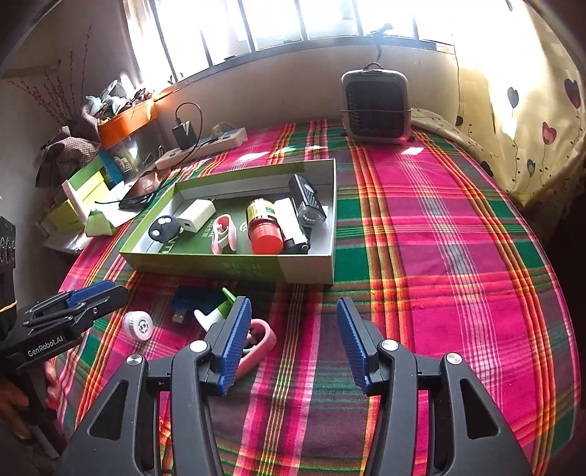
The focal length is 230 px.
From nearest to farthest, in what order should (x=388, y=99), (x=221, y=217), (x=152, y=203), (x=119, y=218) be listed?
(x=221, y=217)
(x=388, y=99)
(x=119, y=218)
(x=152, y=203)

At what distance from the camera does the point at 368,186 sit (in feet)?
0.835

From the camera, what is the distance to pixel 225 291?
0.149 m

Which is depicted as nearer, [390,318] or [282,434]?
[282,434]

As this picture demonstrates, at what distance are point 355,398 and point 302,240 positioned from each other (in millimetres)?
134

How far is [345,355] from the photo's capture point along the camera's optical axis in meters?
0.133

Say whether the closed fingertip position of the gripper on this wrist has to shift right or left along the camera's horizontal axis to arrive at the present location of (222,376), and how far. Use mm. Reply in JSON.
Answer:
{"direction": "left", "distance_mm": 26}

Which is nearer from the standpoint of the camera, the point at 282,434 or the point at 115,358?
the point at 282,434

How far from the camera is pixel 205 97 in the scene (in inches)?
20.65

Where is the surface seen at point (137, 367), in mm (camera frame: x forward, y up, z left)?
(58, -44, 56)

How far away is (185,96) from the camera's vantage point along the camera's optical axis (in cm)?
52.8

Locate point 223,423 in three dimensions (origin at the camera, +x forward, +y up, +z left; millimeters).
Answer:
(110, -119, 45)

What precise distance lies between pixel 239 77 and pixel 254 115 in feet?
0.409

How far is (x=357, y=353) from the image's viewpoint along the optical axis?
7.8 cm

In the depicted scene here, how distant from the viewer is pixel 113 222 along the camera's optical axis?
0.298m

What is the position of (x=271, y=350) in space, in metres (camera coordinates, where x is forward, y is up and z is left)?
(0.146, -0.074, 0.014)

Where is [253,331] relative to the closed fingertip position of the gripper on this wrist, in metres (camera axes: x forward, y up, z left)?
(0.017, -0.023, 0.027)

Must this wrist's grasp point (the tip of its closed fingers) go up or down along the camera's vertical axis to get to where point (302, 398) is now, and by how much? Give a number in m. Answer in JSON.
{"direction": "down", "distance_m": 0.059}

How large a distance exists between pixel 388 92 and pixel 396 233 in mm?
243

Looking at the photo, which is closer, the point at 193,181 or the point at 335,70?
the point at 193,181

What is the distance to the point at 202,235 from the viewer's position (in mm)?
252

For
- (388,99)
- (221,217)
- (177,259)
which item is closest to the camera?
(177,259)

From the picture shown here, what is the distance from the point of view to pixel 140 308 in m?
0.193

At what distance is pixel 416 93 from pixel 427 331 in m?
0.553

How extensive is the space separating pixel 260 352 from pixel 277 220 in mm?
129

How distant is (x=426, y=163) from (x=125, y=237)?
0.496 meters

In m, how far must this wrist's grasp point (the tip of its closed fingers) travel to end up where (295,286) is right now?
0.050
